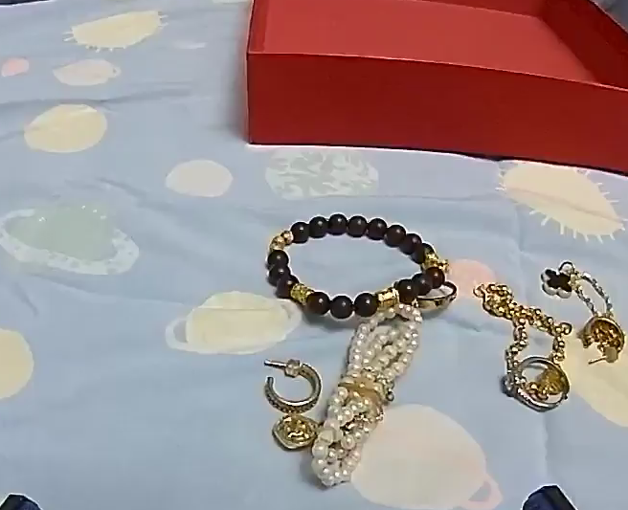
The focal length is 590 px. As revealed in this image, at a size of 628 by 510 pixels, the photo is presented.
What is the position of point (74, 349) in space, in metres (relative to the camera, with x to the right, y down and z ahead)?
(-0.081, 0.030, 0.187)

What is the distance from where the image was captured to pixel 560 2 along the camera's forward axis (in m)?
0.44

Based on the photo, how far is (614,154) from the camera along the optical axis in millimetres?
279

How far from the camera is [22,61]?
0.34 metres

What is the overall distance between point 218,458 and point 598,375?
137mm

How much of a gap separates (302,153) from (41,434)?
17.3 centimetres

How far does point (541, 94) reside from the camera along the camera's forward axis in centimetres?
25.9

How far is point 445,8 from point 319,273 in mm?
323

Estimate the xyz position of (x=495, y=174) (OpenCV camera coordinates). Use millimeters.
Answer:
(88, -41, 280)

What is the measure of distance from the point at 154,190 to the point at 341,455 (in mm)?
145

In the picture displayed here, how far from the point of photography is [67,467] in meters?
0.15

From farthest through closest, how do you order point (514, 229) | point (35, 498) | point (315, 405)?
point (514, 229) → point (315, 405) → point (35, 498)

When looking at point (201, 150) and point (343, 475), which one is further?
point (201, 150)

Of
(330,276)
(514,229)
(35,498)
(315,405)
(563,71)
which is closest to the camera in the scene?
(35,498)

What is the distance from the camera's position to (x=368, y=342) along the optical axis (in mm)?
193

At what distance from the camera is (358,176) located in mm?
269

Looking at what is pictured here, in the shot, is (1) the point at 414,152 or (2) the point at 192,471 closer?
(2) the point at 192,471

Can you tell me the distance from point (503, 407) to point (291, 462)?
7.3cm

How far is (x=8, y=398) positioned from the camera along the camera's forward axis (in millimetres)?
170

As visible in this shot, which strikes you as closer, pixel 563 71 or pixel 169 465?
pixel 169 465

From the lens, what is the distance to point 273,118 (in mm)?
275

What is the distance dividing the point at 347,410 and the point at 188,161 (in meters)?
0.15

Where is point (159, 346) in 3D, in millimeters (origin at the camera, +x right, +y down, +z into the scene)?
(-51, 30, 191)
